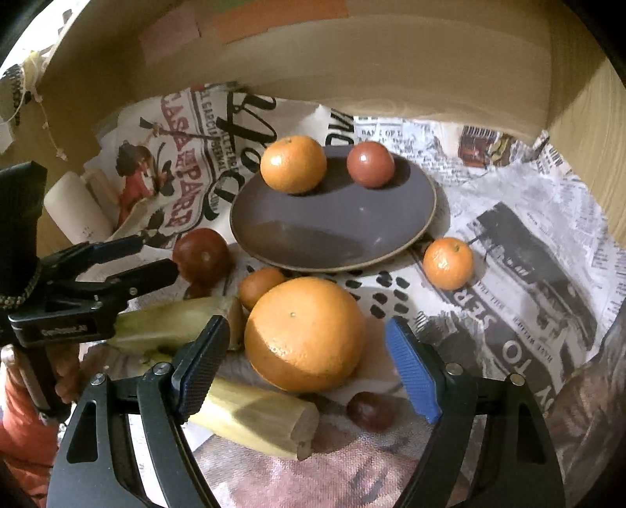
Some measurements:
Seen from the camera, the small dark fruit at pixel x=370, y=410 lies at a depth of 10.0 centimetres.
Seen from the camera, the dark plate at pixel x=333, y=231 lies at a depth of 20.3 centimetres.
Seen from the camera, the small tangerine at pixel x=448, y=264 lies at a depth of 13.6 centimetres.
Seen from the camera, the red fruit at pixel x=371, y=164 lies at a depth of 20.6 centimetres.
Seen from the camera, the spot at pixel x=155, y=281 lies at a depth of 13.6 centimetres.
